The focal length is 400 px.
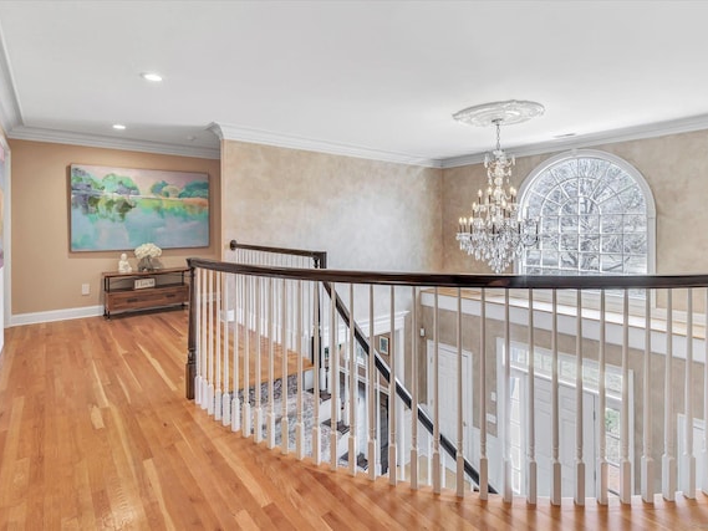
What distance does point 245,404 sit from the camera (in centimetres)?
228

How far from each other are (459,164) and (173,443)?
6079 mm

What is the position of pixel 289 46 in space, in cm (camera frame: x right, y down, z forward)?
(-43, -146, 269)

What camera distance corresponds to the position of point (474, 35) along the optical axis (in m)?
2.55

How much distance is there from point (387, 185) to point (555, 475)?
5.31 m

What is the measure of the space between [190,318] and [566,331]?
436 centimetres

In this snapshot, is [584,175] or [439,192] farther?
[439,192]

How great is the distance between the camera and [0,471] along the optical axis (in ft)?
6.40

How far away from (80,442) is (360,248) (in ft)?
14.6

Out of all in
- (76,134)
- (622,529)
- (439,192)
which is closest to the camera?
(622,529)

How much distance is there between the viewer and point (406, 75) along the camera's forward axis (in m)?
3.19

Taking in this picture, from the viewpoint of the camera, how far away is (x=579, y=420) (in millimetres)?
1600

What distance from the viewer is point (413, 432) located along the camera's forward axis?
1.74 metres

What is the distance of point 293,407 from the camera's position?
122 inches

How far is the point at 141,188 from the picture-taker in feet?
18.4

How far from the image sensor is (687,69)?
3047mm

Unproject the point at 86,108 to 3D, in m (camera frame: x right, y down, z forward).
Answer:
(-2.66, -1.56, 4.05)

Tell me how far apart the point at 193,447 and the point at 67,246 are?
4280 mm

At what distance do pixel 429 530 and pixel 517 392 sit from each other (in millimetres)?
4466

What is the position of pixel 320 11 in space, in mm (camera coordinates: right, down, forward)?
(-189, -1441, 2281)

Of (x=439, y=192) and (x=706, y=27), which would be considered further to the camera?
(x=439, y=192)

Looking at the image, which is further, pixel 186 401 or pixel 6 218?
pixel 6 218

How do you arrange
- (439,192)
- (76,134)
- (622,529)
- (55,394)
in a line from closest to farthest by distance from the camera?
(622,529)
(55,394)
(76,134)
(439,192)
